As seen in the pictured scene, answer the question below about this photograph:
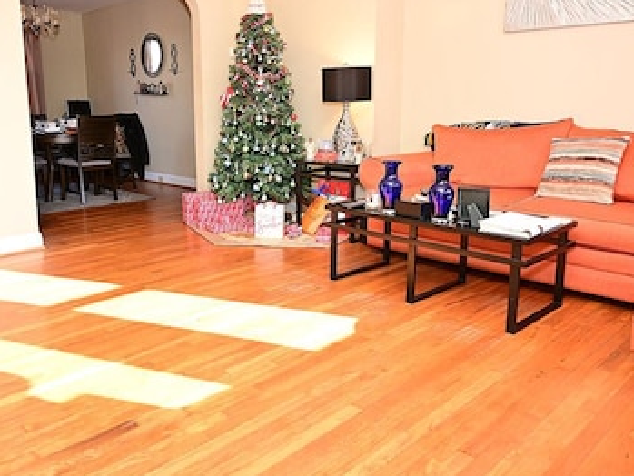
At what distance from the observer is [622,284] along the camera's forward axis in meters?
3.08

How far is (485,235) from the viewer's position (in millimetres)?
2793

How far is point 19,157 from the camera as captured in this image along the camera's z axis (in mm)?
3954

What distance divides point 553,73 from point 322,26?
192cm

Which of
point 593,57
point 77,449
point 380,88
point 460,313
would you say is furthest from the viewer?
point 380,88

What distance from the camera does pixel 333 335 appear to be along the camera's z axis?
2.72 meters

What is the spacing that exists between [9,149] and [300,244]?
229cm

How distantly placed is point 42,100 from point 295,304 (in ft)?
22.0

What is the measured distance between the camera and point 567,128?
3.91 m

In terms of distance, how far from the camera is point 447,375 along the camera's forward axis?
2382 millimetres

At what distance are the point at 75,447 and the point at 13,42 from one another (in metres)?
3.19

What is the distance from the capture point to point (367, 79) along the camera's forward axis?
4.41 m

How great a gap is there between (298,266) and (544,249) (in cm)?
149

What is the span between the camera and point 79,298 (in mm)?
3103

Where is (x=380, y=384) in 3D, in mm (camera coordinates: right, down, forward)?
(238, 569, 2285)

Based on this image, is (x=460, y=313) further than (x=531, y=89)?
No

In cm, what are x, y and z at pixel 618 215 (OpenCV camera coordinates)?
(159, -13, 319)

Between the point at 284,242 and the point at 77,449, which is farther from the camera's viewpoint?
the point at 284,242

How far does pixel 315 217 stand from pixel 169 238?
1195 mm

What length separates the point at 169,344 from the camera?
8.44 feet

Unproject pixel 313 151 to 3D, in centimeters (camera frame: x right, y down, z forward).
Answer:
(-5, -77, 499)

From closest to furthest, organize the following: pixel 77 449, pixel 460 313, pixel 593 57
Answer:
1. pixel 77 449
2. pixel 460 313
3. pixel 593 57
